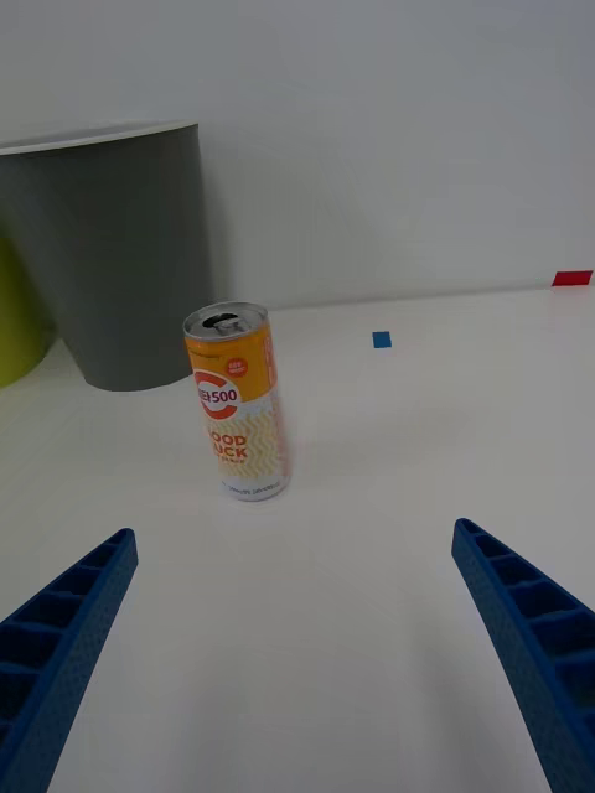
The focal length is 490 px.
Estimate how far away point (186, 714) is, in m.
0.231
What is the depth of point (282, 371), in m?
0.497
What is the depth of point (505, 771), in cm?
19.9
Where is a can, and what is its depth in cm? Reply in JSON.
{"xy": [239, 404], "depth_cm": 29.7}
